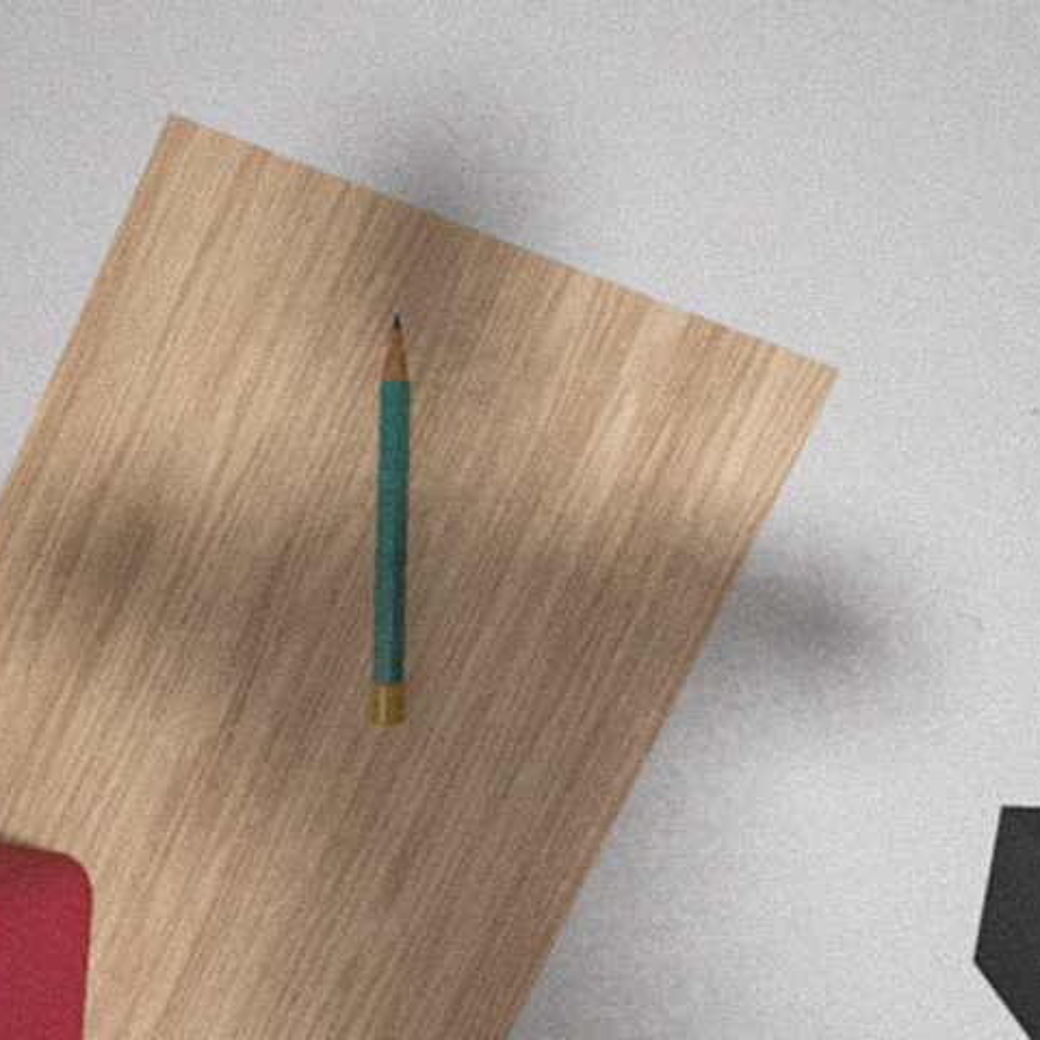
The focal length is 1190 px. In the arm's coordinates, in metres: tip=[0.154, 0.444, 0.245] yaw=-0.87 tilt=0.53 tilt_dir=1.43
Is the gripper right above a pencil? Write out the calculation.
Pencil: at (391, 538)
Going straight down, the gripper lands at: (706, 717)
Gap right in the image ≈ -0.088 m
Gap up in the image ≈ 0.049 m
Image right, in the arm's axes = (cos(yaw), sin(yaw)) = (cos(-0.87), sin(-0.87)) = (0.645, -0.764)
Image up, in the arm's axes = (-sin(yaw), cos(yaw)) = (0.764, 0.645)
Move = gap right × image right + gap up × image up = -0.088 × (0.645, -0.764) + 0.049 × (0.764, 0.645) = (-0.019, 0.099) m
Goal = tip + move = (0.154, 0.444) + (-0.019, 0.099) = (0.135, 0.543) m
Distance to move = √((-0.019)² + 0.099²) = 0.101 m
Lined up (within 0.02 m)? 0.101 ≥ 0.02, so no
